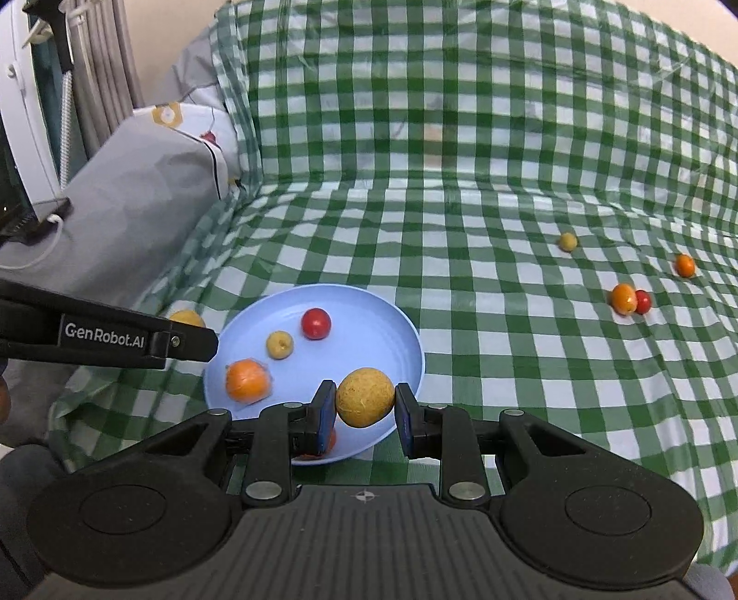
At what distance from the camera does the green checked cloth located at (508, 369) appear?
roughly 30.2 cm
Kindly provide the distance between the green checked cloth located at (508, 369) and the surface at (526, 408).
roughly 4.4 cm
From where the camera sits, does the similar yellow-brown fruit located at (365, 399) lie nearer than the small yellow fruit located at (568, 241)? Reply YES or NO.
YES
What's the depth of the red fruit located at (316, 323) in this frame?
roughly 32.8 cm
